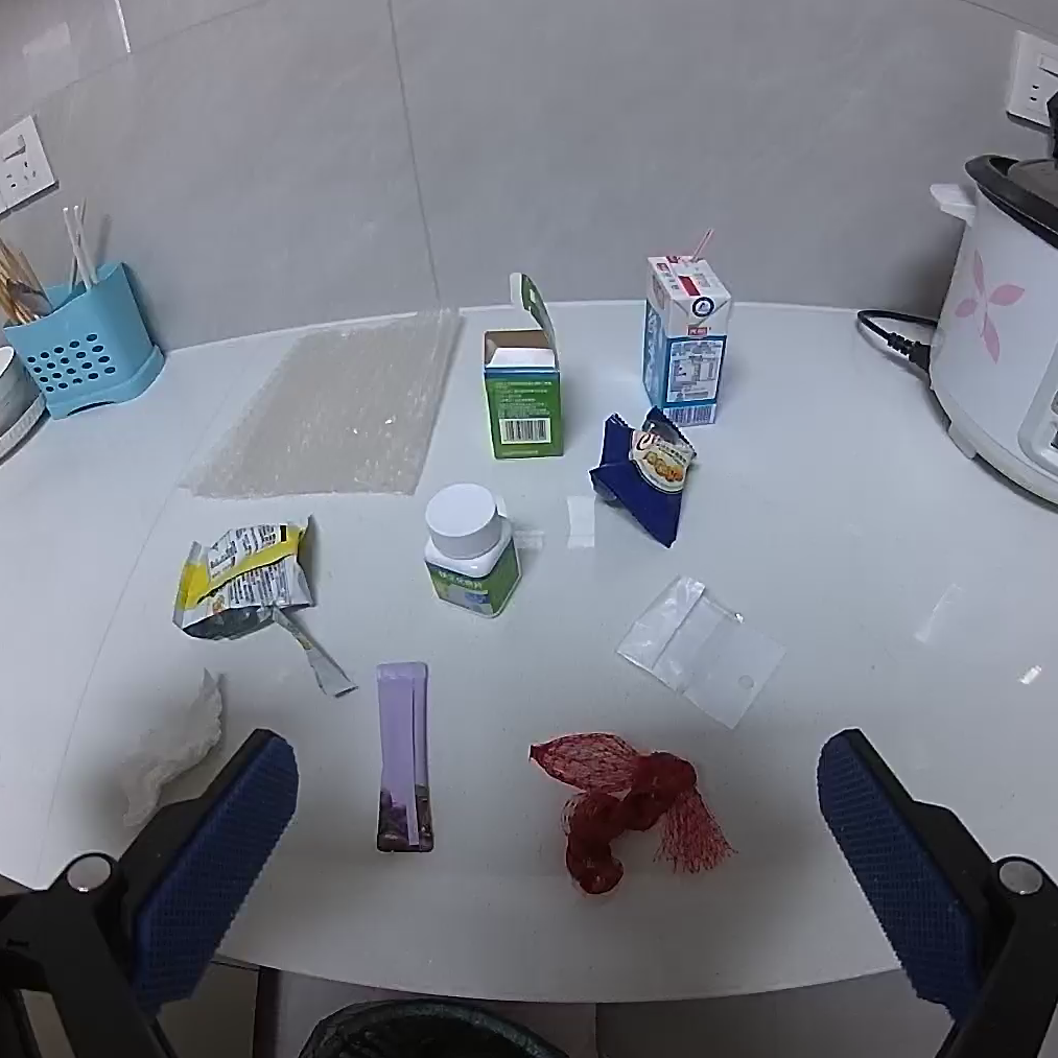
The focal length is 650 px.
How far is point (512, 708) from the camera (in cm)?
32.5
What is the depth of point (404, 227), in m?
0.50
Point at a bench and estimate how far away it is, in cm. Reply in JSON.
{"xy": [1018, 715], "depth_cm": 29.5}
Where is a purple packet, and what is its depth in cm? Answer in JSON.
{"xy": [406, 756], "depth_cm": 30.5}
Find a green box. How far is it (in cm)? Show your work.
Pixel: (523, 392)
Edge pixels: (481, 370), (559, 363)
Apparent span = sqrt((559 - 481)^2 + (370 - 363)^2) = 78 px
Physical span: about 4.8 cm
Depth = focal length * physical span / apparent span = 650 * 4.8 / 78 = 40.0 cm
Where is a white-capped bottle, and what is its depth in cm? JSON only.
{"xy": [471, 549], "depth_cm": 32.0}
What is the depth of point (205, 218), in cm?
47.5
